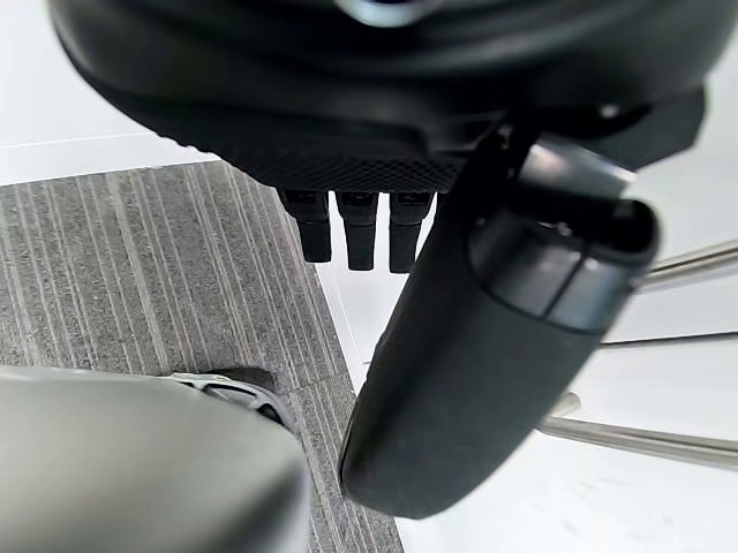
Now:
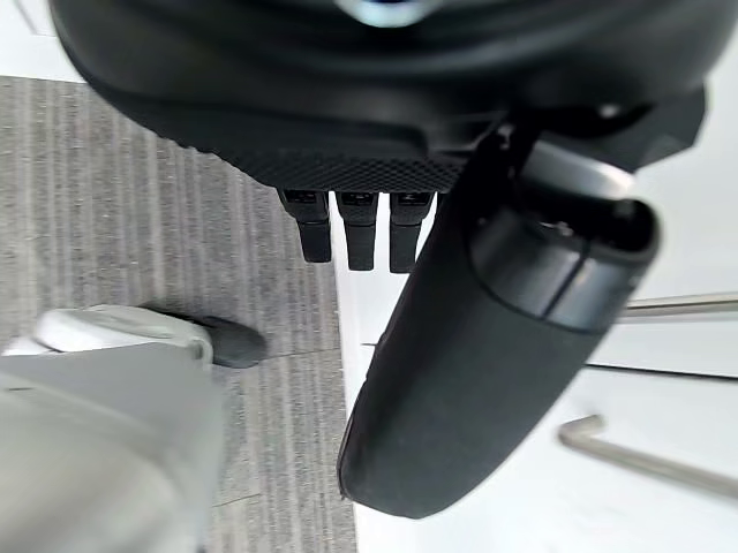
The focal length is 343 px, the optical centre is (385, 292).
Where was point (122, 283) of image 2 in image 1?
[125, 357]
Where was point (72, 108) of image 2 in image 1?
[42, 205]
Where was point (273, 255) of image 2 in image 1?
[262, 297]
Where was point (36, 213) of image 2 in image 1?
[31, 310]
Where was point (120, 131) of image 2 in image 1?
[92, 216]
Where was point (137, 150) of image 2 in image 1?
[112, 229]
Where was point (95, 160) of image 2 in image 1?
[74, 248]
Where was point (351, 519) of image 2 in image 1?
[393, 537]
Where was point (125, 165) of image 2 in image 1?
[103, 246]
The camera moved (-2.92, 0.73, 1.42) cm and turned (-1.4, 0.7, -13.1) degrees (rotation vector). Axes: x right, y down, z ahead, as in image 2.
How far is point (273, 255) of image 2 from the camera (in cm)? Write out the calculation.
Match in image 1: (262, 297)
Lens distortion: small
With the camera's turn undone = (262, 297) rotated by (1.4, -0.7, 13.1) degrees = (260, 260)
Shift in x = 260 - 273 = -13 px
Pixels from centre = 260 - 385 = -125 px
Depth = (focal length * move right - pixels from centre * move ahead) / shift = (343 * (-2.92) - (-125) * 1.42) / (-13) = (-1001.56 - (-177.5)) / (-13) = -824.06 / (-13) = 63.4 cm
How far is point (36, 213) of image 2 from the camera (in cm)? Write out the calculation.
Match in image 1: (31, 310)
Lens distortion: small
With the camera's turn undone = (31, 310) rotated by (1.4, -0.7, 13.1) degrees = (28, 220)
Shift in x = 28 - 36 = -8 px, too small to triangulate
Depth ≈ 50.4 cm
